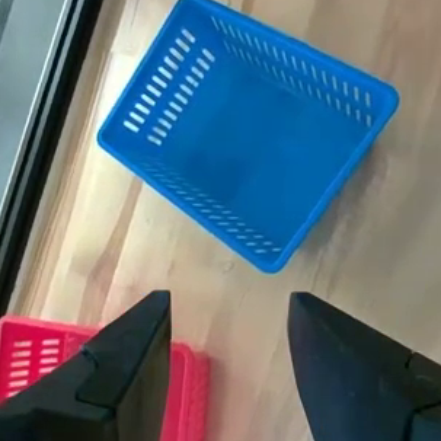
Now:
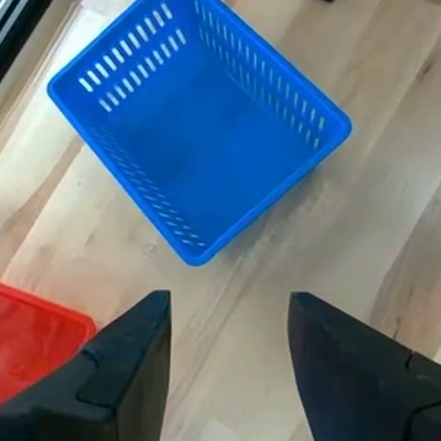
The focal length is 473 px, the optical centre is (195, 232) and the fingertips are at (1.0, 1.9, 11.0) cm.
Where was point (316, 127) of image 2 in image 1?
[364, 105]
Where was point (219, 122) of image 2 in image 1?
[266, 127]
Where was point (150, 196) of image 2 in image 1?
[216, 215]
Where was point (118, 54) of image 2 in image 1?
[154, 89]
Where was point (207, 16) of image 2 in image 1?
[227, 29]
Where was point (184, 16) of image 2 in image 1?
[206, 36]
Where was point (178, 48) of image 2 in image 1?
[209, 67]
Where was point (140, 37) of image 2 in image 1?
[170, 67]
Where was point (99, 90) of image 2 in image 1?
[145, 128]
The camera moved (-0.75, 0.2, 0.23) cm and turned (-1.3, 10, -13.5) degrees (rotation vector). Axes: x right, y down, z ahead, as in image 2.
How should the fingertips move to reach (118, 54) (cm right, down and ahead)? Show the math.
In image 1: (154, 89)
Lens distortion: small, but there's too little parallax to triangulate reliably
Depth ≈ 30.6 cm
Right of the camera = (x - centre x) · depth / focal length = (118 - 195) · 30.6 / 473 = -5.0 cm
Down from the camera = (y - centre y) · depth / focal length = (54 - 232) · 30.6 / 473 = -11.5 cm
Offset = (right, down, depth) - fingertips = (-5.0, -11.5, 30.6) - (1.0, 1.9, 11.0) = (-6.0, -13.4, 19.6) cm
If I closed now, would that point be between the fingertips? no
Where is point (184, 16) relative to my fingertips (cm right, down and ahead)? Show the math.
In image 1: (206, 36)
Lens distortion: small, but there's too little parallax to triangulate reliably
Depth ≈ 31.1 cm
Right of the camera = (x - centre x) · depth / focal length = (184 - 195) · 31.1 / 473 = -0.7 cm
Down from the camera = (y - centre y) · depth / focal length = (16 - 232) · 31.1 / 473 = -14.2 cm
Offset = (right, down, depth) - fingertips = (-0.7, -14.2, 31.1) - (1.0, 1.9, 11.0) = (-1.7, -16.1, 20.1) cm
If I closed now, would that point be between the fingertips? no
